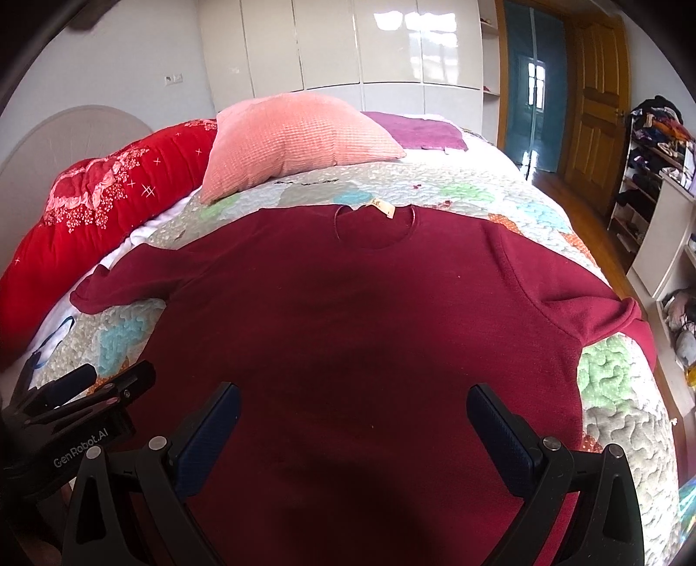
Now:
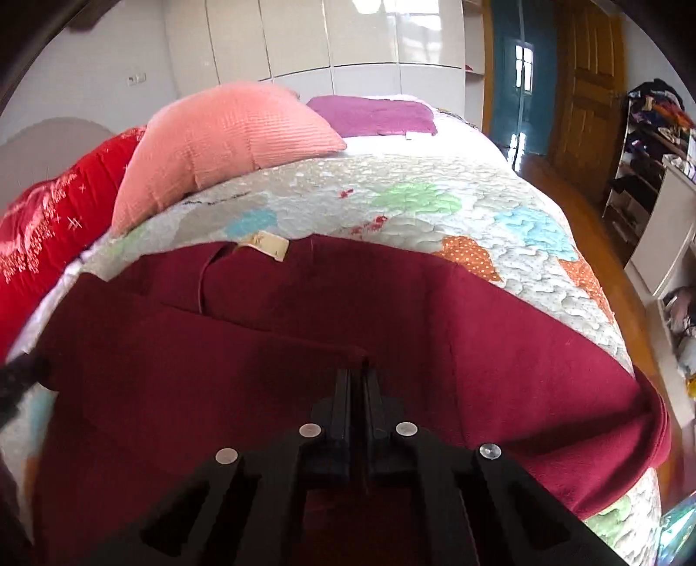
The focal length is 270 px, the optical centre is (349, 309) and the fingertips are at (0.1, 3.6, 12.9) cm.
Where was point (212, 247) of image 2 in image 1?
[333, 206]
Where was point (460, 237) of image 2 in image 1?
[498, 214]
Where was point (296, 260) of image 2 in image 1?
[402, 218]
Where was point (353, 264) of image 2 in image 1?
[441, 221]
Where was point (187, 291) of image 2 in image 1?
[325, 229]
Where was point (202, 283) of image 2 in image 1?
[336, 226]
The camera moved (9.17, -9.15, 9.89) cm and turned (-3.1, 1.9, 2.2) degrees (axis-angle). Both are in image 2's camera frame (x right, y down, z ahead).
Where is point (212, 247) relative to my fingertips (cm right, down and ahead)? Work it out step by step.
In image 1: (333, 206)
Lens distortion: too large to triangulate
Depth by eye ~ 22.7 cm
Right of the camera ~ -12.9 cm
Down from the camera ~ -5.9 cm
Offset = (right, down, depth) - fingertips = (-12.9, -5.9, 22.7) - (0.1, 3.6, 12.9) = (-13.0, -9.5, 9.8) cm
Between the fingers? no
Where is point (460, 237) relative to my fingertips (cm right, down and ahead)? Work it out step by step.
In image 1: (498, 214)
Lens distortion: too large to triangulate
Depth by eye ~ 20.8 cm
Right of the camera ~ 9.4 cm
Down from the camera ~ -6.1 cm
Offset = (right, down, depth) - fingertips = (9.4, -6.1, 20.8) - (0.1, 3.6, 12.9) = (9.3, -9.7, 7.9) cm
Between the fingers? no
